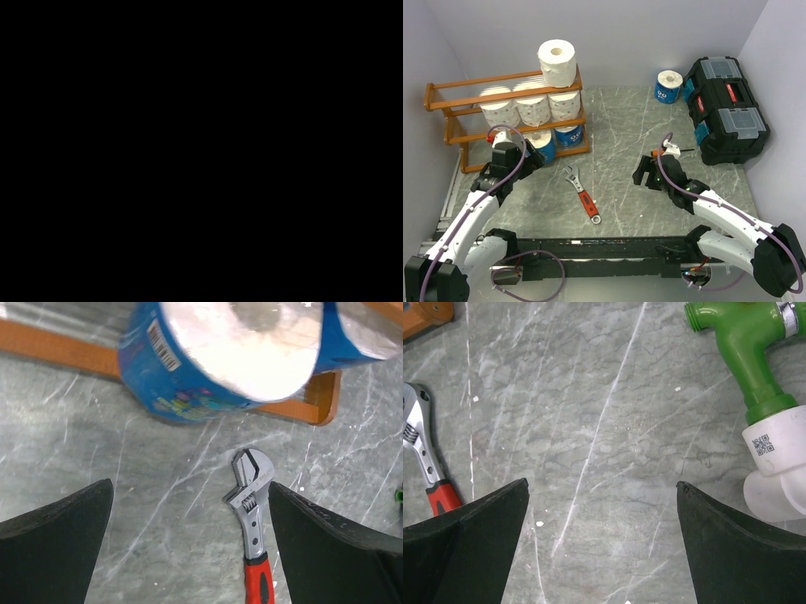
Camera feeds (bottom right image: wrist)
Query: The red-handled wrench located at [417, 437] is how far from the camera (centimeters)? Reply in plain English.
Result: The red-handled wrench located at [417, 437] has a depth from the camera of 30.3 centimeters.
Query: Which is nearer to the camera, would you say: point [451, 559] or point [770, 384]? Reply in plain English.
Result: Between point [451, 559] and point [770, 384], the one more in the foreground is point [451, 559].
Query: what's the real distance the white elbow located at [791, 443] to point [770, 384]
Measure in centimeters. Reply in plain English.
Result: From the white elbow located at [791, 443] to point [770, 384] it is 3.9 centimeters.
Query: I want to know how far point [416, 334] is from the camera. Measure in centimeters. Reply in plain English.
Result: The camera sees point [416, 334] at a depth of 31.1 centimeters.
